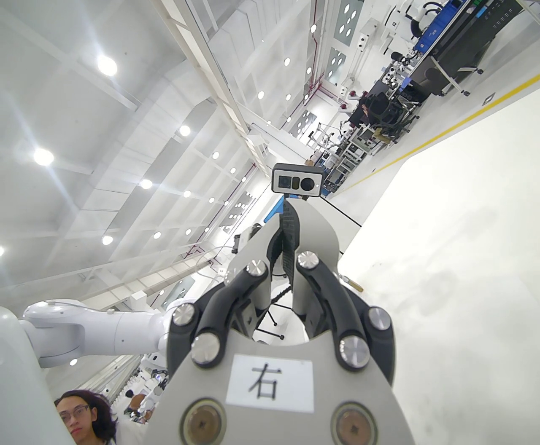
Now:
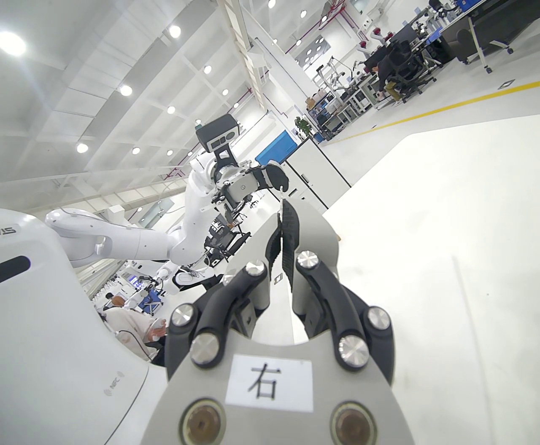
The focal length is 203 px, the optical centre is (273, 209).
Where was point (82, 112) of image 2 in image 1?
[107, 208]
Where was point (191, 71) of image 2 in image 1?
[201, 159]
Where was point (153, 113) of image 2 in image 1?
[171, 199]
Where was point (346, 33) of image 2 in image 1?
[327, 103]
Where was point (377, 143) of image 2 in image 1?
[383, 184]
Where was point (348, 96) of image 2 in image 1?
[342, 151]
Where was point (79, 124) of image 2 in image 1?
[105, 219]
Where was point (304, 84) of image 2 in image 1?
[300, 149]
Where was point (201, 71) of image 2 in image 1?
[210, 157]
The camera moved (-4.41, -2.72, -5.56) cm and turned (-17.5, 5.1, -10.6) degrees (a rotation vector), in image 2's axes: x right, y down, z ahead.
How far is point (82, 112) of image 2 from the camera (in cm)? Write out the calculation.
In image 1: (107, 208)
Lens distortion: too large to triangulate
Depth by eye ≈ 304.1 cm
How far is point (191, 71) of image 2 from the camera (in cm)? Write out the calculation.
In image 1: (201, 159)
Lens distortion: small
Corrected for the turn = (201, 159) rotated by (17.5, -5.1, 10.6) degrees = (186, 64)
Shift in y = 64 − 71 = -7 px, too small to triangulate
Depth by eye ≈ 422.3 cm
